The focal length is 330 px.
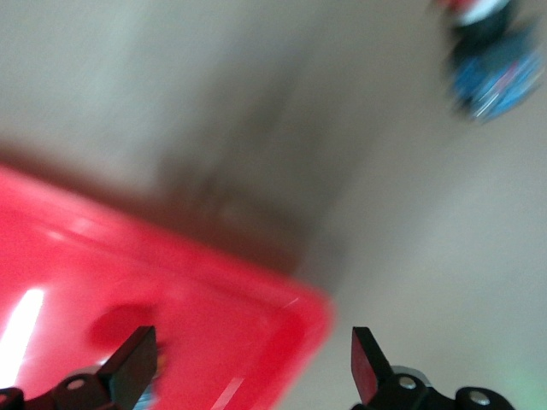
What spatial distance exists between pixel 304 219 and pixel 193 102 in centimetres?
10.5

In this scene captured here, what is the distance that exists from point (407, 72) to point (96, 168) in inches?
7.77

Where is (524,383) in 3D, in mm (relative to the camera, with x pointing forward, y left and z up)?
(372, -280, -197)

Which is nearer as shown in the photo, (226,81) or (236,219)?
(226,81)

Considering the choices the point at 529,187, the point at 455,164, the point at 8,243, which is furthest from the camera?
the point at 529,187

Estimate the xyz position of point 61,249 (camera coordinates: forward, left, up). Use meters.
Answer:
(0.205, 0.134, -0.026)

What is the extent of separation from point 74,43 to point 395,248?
244 mm

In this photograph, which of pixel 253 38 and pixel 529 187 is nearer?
pixel 253 38

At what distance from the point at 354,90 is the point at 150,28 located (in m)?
0.120

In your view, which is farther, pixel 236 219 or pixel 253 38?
pixel 236 219

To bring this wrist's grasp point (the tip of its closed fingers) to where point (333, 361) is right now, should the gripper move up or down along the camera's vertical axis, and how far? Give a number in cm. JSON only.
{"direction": "down", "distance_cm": 7.5}

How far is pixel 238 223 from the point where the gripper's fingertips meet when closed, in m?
0.080

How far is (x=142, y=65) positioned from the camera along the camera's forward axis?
0.578ft

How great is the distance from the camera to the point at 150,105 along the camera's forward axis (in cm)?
18.5

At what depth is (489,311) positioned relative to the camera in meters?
0.311

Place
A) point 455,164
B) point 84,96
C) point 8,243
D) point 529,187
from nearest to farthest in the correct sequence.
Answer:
1. point 84,96
2. point 8,243
3. point 455,164
4. point 529,187

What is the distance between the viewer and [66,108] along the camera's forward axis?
177 mm

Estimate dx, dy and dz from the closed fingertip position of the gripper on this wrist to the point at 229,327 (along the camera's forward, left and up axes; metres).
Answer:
(0.091, 0.026, -0.030)

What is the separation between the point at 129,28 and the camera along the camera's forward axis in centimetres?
16.8

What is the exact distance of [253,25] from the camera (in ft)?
0.586

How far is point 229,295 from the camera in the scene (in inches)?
9.57

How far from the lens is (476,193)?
25.3 cm

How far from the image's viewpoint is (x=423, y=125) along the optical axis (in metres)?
0.223

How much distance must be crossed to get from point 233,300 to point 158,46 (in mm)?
172

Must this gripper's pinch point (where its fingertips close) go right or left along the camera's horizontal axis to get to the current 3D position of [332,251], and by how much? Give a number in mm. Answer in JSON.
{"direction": "right", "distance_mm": 52}

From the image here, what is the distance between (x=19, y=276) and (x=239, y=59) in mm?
191

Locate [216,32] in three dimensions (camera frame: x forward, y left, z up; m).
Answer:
(0.177, 0.032, 0.095)
